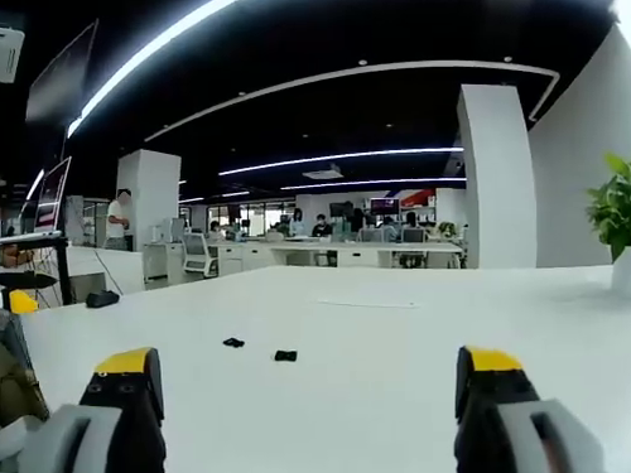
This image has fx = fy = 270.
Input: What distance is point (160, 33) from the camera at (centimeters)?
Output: 153
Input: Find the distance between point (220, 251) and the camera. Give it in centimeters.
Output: 334
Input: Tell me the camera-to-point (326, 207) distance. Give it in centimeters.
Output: 546
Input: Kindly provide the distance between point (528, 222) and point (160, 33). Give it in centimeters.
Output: 428
